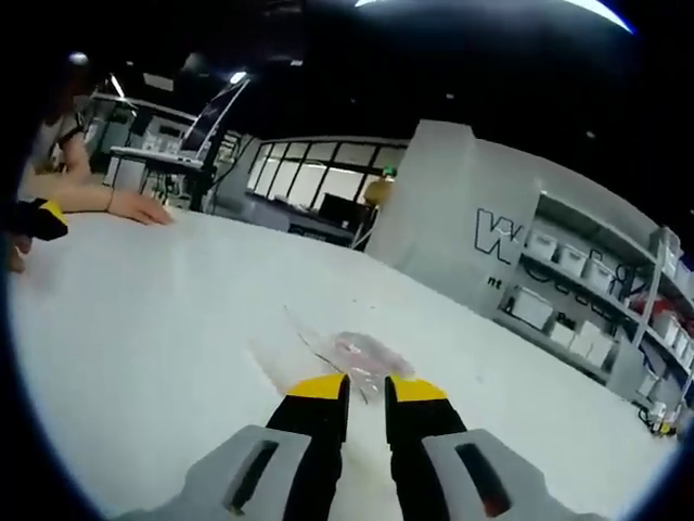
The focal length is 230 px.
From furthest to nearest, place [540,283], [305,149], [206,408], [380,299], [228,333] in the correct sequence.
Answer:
[305,149] → [540,283] → [380,299] → [228,333] → [206,408]

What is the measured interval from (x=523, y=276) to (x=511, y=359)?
316.8cm

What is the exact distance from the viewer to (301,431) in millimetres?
62

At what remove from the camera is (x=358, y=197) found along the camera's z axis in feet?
14.22

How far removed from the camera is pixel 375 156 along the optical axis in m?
4.21

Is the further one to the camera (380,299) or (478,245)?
(478,245)

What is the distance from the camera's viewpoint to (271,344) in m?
0.18

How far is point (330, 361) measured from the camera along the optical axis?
19.0cm

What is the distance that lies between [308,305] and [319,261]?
0.28 m

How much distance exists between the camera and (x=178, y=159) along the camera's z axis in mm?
358

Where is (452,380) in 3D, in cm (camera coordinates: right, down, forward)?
(10.9, 13.1, 23.1)

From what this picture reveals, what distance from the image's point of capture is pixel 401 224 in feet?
12.29

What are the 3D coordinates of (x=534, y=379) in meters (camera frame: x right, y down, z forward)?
(0.329, 0.209, 0.303)

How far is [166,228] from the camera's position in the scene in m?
0.30

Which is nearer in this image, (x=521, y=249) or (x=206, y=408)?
(x=206, y=408)

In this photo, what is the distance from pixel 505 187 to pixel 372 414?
3.87 metres

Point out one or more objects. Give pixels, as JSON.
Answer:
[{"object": "clear plastic resealable bag", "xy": [352, 356]}]

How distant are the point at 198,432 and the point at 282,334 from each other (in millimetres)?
130
